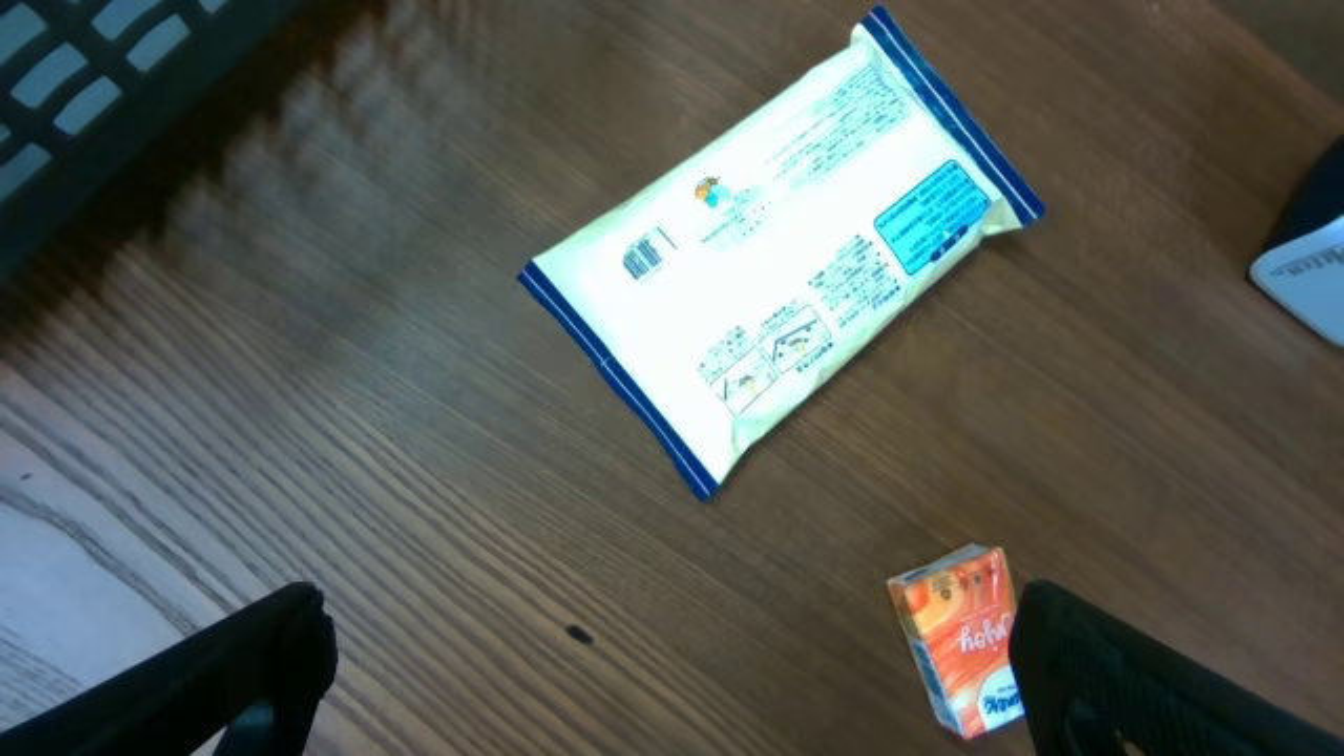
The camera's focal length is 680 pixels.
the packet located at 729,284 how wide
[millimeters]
Approximately 123 millimeters.
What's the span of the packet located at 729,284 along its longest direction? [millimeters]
I make the packet located at 729,284 about 231 millimeters.
